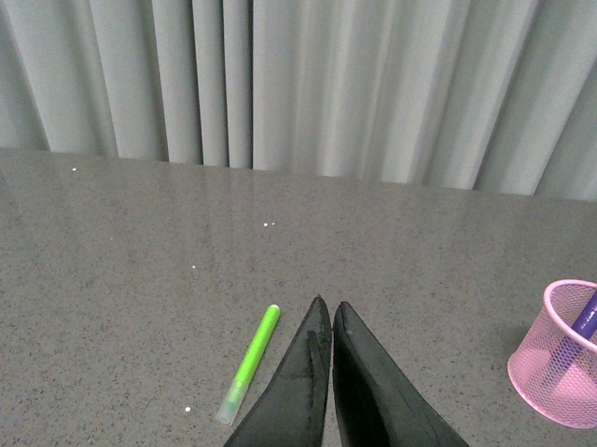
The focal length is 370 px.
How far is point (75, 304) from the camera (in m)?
0.41
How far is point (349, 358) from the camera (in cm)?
7.7
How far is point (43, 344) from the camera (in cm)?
36.3
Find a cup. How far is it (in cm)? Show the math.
Position in the image: (560, 368)
Edge pixels: (552, 283), (552, 420)
Span in the image = 420 - 283 = 137 px
Actual span ~ 12.0 cm
Distance = focal length * actual span / span in the image = 370 * 12.0 / 137 = 32.4 cm
